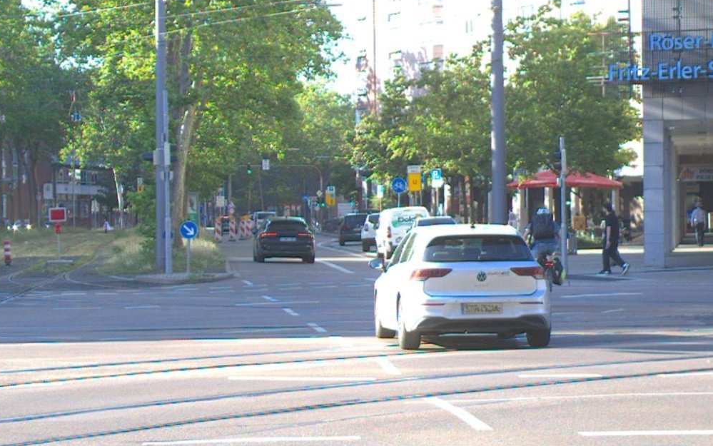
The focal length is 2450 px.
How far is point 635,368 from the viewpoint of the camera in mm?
24247

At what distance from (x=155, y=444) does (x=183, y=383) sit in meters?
5.48

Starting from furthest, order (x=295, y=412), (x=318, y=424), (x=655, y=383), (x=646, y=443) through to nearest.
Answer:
(x=655, y=383), (x=295, y=412), (x=318, y=424), (x=646, y=443)

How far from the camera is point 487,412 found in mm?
18842

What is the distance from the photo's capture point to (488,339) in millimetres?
30291

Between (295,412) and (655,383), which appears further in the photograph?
(655,383)

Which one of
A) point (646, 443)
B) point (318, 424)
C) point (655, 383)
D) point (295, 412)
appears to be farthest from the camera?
point (655, 383)

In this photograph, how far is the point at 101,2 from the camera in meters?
73.2

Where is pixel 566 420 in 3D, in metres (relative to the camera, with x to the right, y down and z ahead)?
(1.56, 1.46, 18.18)

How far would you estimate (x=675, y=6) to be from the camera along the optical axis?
212ft

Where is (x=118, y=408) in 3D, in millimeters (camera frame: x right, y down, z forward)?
(-1978, 1533, 20330)

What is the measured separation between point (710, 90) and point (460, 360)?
40163 mm

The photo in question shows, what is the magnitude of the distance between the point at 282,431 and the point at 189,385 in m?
4.48

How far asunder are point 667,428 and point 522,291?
9.86 m

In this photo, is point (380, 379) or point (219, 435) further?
point (380, 379)

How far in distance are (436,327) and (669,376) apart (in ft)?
15.5

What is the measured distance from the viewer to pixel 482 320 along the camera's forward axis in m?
27.2

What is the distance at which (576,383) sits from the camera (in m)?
22.4

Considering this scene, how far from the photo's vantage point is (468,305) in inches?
1074

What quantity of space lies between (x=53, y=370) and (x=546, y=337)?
225 inches

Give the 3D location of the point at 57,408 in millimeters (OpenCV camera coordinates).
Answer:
(-2459, 1515, 20118)

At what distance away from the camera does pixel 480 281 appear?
89.5 feet

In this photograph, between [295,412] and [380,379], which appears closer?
[295,412]
